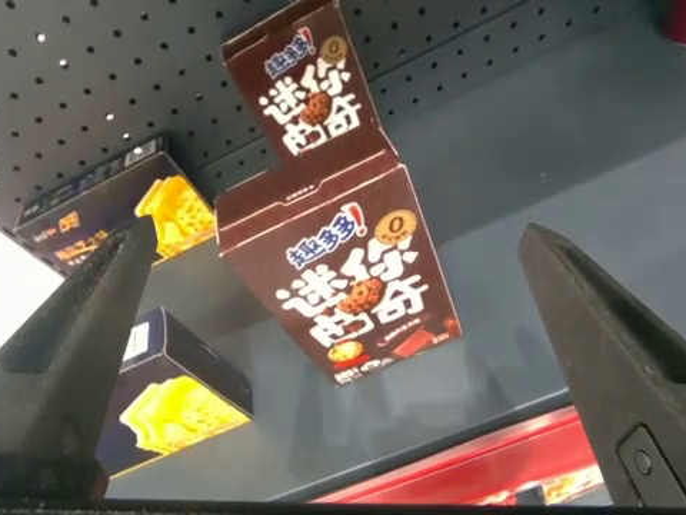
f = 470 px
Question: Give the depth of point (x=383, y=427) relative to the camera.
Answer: 29.5 centimeters

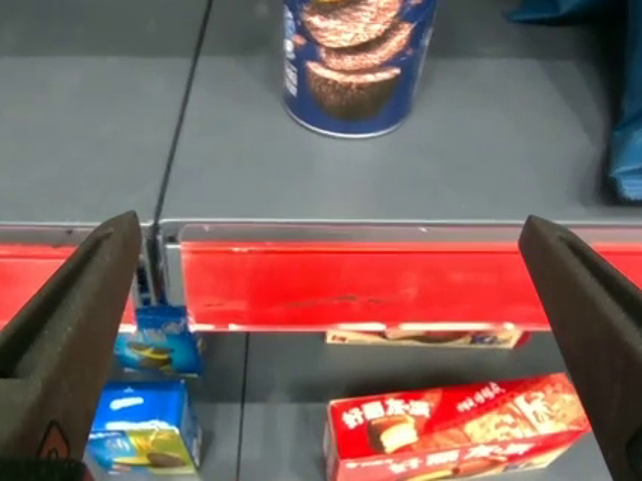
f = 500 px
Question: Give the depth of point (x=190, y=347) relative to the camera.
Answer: 55.0 centimeters

